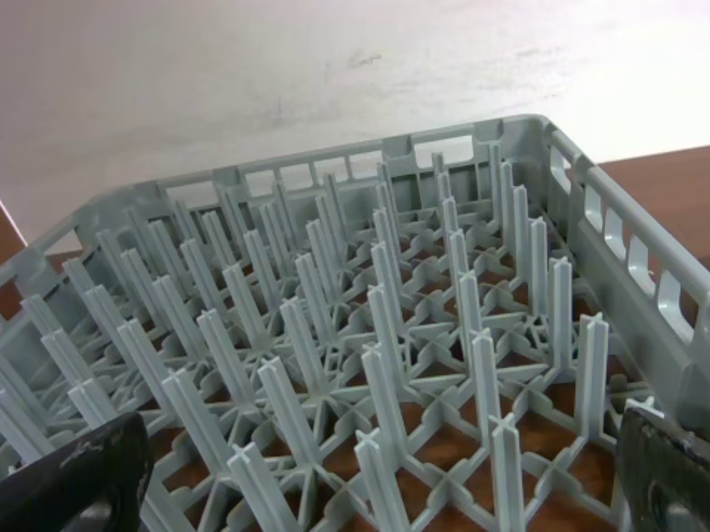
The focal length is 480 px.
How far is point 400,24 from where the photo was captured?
0.53 meters

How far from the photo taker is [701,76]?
0.52 metres

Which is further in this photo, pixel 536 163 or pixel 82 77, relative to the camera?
pixel 82 77

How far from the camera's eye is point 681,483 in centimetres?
7.2

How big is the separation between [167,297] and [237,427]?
113 mm

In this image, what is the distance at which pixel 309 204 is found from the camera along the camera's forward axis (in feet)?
1.75

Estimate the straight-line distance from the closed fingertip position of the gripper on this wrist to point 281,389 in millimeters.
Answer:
159

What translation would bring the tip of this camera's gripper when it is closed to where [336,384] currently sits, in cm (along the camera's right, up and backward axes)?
(-1.7, -4.7, -23.2)

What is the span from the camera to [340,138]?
1.947 feet

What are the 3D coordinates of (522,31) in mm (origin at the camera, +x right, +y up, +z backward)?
(185, 258, -515)

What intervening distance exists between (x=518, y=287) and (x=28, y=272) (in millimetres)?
412

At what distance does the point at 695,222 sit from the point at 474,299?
29.5 centimetres

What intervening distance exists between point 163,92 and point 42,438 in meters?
0.43

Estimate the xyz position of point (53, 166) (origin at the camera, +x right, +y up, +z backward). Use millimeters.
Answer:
(-390, 130, -648)

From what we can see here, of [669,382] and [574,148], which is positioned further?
[574,148]

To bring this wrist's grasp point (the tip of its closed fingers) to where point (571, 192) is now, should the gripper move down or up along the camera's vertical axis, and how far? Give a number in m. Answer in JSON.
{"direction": "up", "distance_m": 0.093}

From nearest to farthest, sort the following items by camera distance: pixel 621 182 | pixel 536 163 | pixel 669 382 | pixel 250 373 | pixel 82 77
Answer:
pixel 669 382 < pixel 250 373 < pixel 536 163 < pixel 621 182 < pixel 82 77

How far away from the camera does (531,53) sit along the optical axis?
1.723 ft

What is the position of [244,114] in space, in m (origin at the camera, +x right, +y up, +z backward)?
(-0.132, 0.183, -0.591)

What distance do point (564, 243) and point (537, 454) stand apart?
0.22 metres

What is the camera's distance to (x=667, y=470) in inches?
2.97

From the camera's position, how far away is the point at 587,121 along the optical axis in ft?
1.82

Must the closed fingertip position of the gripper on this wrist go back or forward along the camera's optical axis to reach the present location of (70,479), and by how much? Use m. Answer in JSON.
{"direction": "back", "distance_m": 0.020}

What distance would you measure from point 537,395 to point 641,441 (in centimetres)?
20.5

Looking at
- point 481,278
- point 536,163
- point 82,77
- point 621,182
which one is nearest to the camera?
point 481,278

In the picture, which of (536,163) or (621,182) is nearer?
(536,163)

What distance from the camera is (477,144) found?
49.5 cm
